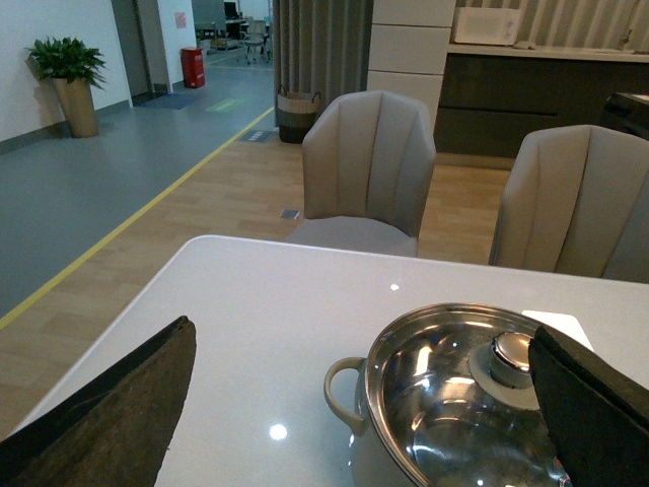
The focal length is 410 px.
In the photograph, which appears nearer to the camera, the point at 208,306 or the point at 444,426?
the point at 444,426

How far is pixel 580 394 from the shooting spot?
8.2 centimetres

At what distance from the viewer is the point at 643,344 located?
2.055 feet

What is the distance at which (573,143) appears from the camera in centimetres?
110.3

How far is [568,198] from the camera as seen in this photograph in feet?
3.733

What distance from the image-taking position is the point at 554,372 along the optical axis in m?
0.089

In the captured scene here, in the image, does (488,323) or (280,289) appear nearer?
(488,323)

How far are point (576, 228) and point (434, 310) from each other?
96.3 cm

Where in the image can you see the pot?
(345, 391)

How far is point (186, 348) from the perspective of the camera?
3.69 inches

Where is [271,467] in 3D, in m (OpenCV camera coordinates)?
(-0.057, 0.235, 0.435)

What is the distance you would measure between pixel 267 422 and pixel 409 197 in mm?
1105

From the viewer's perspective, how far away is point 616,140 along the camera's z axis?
106.4cm

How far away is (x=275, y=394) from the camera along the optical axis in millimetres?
518

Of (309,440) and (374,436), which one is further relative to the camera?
(309,440)

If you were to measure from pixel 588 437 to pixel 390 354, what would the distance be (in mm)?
325

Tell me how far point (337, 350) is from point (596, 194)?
0.955m

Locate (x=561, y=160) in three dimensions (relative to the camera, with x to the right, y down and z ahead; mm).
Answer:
(654, -244, 1105)
